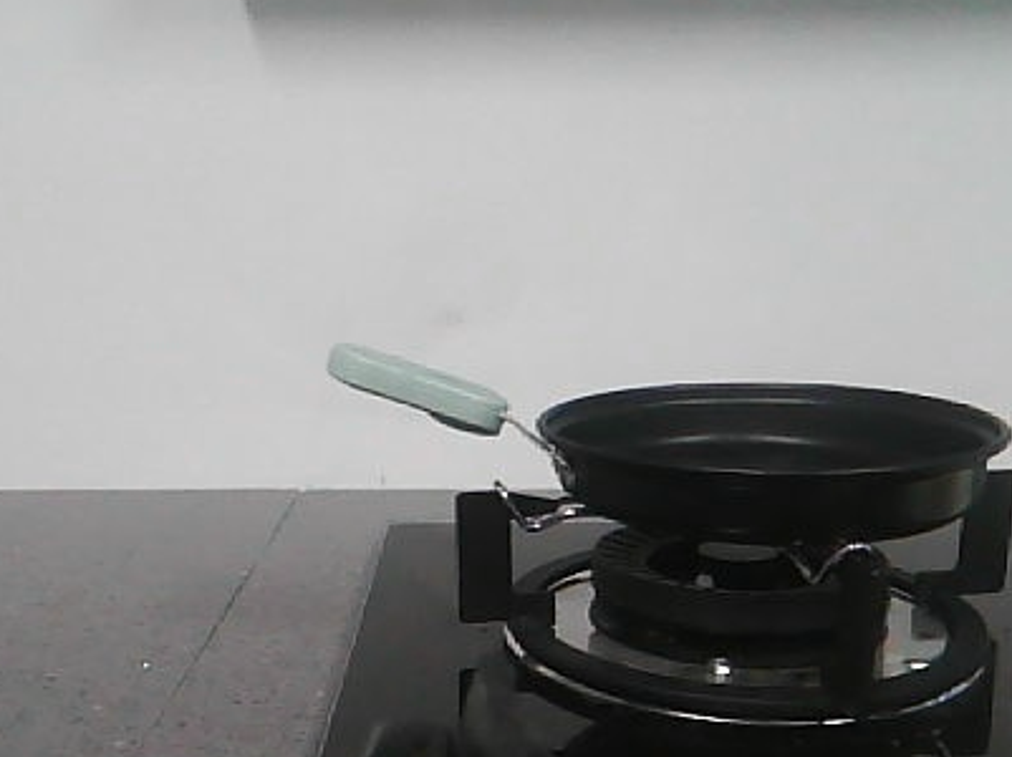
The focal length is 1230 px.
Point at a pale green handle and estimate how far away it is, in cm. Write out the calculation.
Pixel: (412, 387)
Opposite edges: (329, 356), (511, 423)
Size in pixels = √((511 - 329)² + (423 - 356)²) = 194 px
Physical size ≈ 6.4 cm
Distance = focal length × physical size / size in pixels = 1230 × 6.4 / 194 = 40.6 cm
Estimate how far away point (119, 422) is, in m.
0.727
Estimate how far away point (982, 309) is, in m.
0.708
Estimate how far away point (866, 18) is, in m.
0.663
